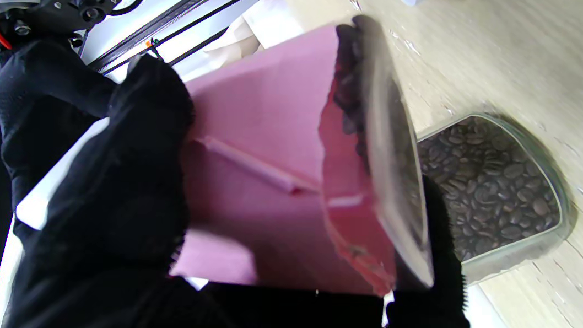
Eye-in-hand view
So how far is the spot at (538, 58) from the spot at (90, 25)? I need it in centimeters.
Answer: 28.9
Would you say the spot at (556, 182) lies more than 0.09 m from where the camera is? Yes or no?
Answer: yes
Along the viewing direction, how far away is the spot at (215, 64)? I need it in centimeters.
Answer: 107.2
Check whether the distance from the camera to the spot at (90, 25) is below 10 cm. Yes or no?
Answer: no
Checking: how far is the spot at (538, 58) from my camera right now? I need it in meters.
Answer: 0.171
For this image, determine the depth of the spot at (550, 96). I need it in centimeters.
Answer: 17.7
